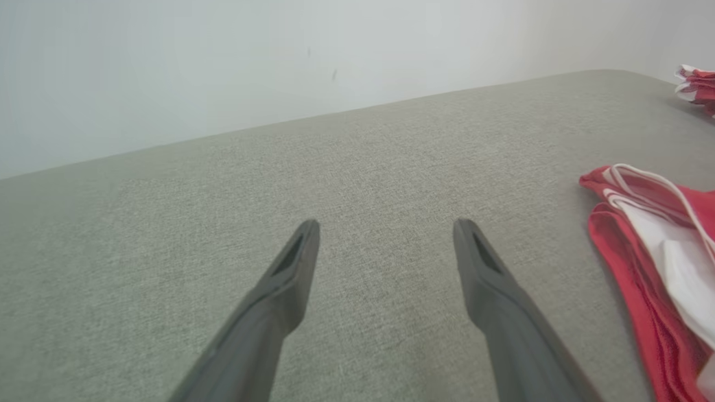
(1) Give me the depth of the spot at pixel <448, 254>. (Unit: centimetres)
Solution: approximately 18 centimetres
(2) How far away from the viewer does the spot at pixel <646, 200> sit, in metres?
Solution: approximately 0.17 metres
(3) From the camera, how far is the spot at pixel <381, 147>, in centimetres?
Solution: approximately 29 centimetres
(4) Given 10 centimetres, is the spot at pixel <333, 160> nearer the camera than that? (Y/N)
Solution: N
